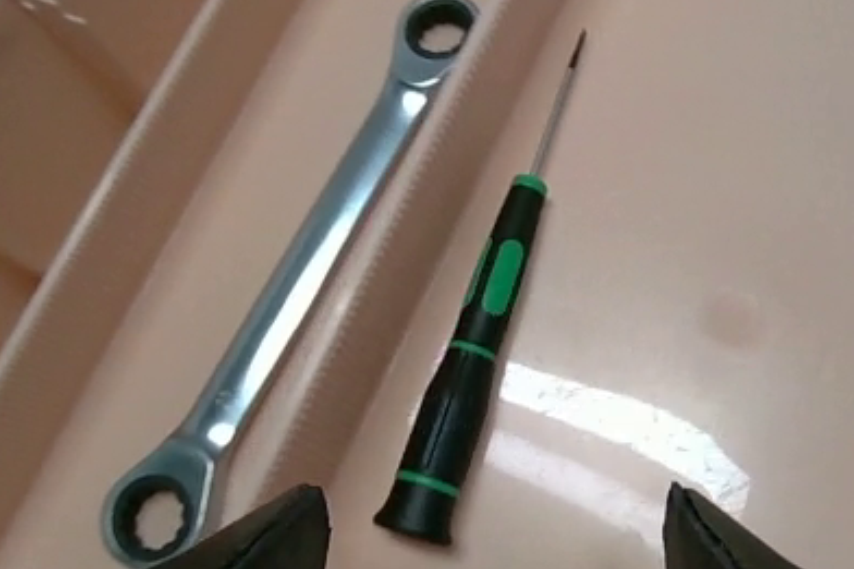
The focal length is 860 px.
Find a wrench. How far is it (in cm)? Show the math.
Pixel: (279, 301)
Edge pixels: (126, 565), (469, 4)
Size in pixels = sqrt((469 - 126)^2 + (565 - 4)^2) = 658 px
Physical size ≈ 22.9 cm
Depth = focal length * physical size / size in pixels = 860 * 22.9 / 658 = 29.9 cm
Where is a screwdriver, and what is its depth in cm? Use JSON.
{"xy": [465, 389], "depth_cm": 21.5}
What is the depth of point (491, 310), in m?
0.220
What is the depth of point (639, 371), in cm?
22.7
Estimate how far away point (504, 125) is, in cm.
23.5
